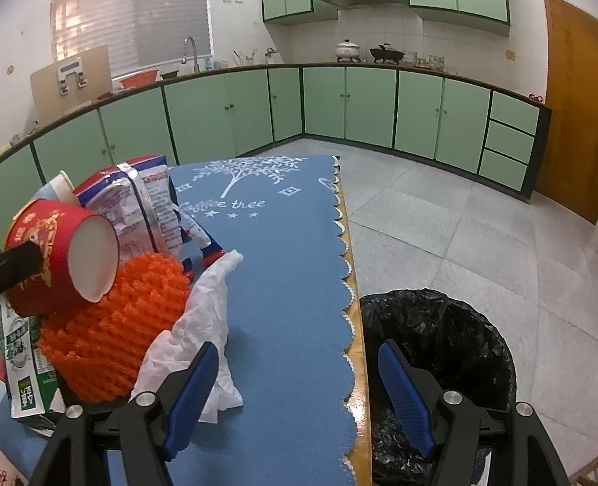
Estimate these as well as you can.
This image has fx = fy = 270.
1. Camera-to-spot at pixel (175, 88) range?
4.7 ft from the camera.
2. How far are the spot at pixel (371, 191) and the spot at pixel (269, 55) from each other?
Roughly 6.9 ft in a straight line.
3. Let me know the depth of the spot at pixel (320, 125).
8.0 ft from the camera.
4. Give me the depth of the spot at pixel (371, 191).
5.0 ft.
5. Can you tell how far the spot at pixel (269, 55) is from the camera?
Approximately 7.9 ft.
